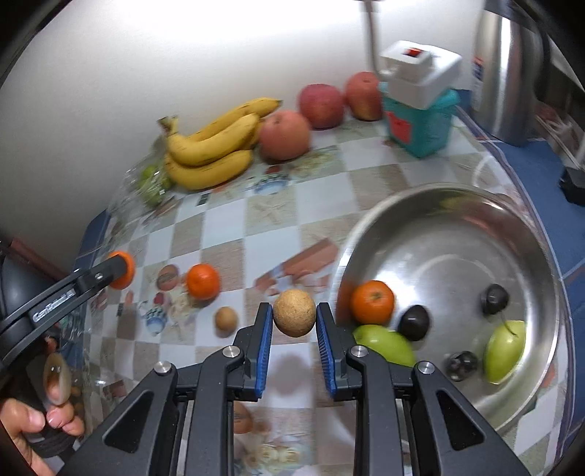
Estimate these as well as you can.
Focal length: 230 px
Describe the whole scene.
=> A black gripper holds a small round tan item above a table with a checkered, patterned cover. A metal bowl on the right has green, orange and dark round fruit in it. Bananas, reddish round fruit and a teal container with a white top stand toward the back.
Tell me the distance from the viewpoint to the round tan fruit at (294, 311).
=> Roughly 11 centimeters.
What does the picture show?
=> A gripper holds a small round item over a table with fruit and a metal bowl.
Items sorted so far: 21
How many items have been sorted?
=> 21 items
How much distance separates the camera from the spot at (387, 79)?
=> Approximately 13 centimeters.
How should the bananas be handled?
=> Gently, to avoid bruising them.
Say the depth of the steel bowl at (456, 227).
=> The steel bowl at (456, 227) sits about 18 centimeters away.
